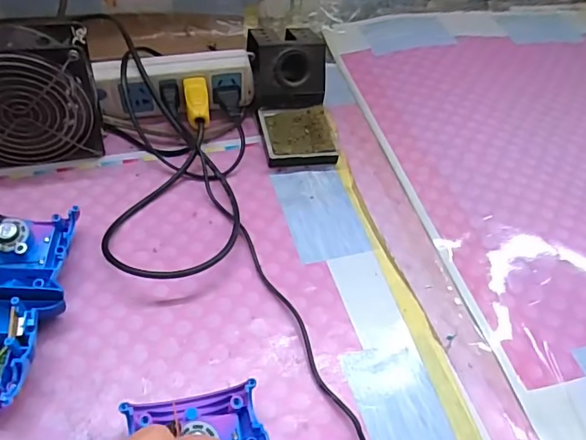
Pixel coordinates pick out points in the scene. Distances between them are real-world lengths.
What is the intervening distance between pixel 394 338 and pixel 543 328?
0.118 metres

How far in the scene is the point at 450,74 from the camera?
0.594 meters

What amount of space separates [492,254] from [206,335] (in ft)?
0.824

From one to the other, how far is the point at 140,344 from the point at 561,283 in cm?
33.4

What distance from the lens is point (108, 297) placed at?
379 mm

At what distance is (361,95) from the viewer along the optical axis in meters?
0.577

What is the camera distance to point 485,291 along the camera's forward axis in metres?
0.423

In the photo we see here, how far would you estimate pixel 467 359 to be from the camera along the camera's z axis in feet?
1.253

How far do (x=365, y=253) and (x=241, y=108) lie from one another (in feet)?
0.702

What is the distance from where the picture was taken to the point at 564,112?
1.887ft

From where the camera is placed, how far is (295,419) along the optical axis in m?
0.338

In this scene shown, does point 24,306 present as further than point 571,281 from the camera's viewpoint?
No

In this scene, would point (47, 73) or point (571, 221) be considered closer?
point (47, 73)

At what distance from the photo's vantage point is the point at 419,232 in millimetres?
458

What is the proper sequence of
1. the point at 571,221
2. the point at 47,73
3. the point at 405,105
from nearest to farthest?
the point at 47,73 → the point at 571,221 → the point at 405,105

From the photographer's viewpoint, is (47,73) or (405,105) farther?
(405,105)

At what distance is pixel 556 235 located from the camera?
44.3cm

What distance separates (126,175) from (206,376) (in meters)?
0.213

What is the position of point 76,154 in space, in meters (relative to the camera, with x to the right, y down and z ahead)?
(-0.203, -0.061, 0.463)

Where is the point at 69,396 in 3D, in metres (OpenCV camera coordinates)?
(-0.149, 0.118, 0.328)

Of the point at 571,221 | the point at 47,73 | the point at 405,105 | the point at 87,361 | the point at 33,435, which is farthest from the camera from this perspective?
the point at 405,105

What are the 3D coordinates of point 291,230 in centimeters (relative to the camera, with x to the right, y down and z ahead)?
(-0.2, 0.9, 44.0)

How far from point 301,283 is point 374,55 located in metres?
0.342
